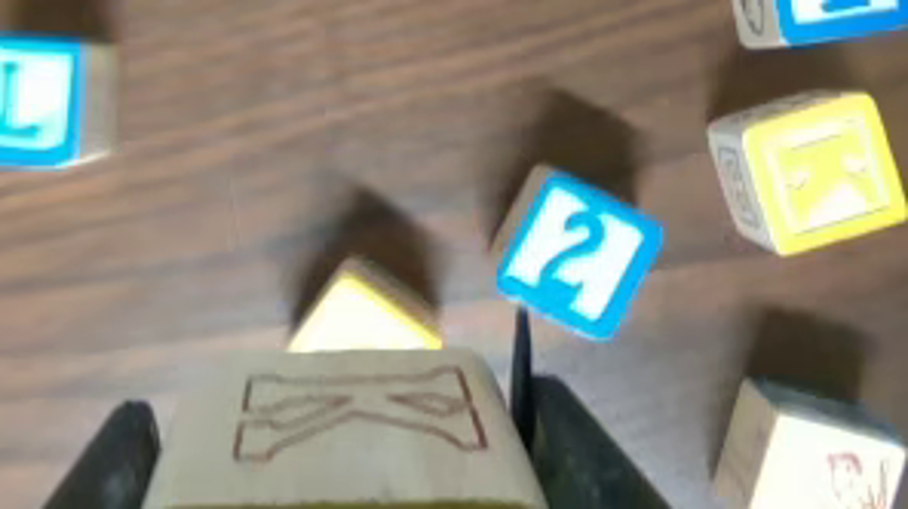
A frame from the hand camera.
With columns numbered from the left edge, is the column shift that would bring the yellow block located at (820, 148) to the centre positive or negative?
negative

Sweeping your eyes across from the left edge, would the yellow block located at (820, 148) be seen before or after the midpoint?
after

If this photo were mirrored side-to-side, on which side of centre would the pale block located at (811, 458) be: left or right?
left

